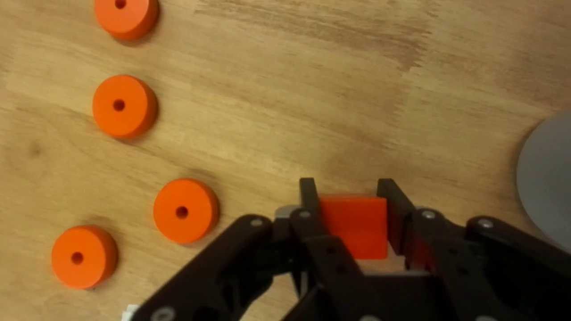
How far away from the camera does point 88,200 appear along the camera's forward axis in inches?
8.02

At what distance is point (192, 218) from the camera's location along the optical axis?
18.4 cm

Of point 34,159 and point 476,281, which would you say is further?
point 34,159

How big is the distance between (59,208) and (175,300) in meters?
0.168

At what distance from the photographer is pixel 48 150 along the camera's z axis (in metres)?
0.208

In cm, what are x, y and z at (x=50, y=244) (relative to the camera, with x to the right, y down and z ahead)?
(-14.9, 5.2, 20.6)

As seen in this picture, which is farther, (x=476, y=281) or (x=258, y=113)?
(x=258, y=113)

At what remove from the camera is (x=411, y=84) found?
18.2 centimetres

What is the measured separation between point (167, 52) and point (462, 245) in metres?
0.185

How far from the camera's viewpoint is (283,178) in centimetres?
18.9

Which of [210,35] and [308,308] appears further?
[210,35]

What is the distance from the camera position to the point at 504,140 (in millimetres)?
175

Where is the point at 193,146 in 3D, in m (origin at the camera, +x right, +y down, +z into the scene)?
(-0.056, -0.010, 0.196)

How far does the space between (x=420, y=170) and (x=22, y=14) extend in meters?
0.266

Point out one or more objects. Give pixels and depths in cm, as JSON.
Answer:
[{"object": "red square toy", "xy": [357, 228], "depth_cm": 14.9}]

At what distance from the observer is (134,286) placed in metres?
0.199

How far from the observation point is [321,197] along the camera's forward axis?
0.158m

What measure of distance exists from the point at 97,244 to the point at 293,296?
0.118 meters
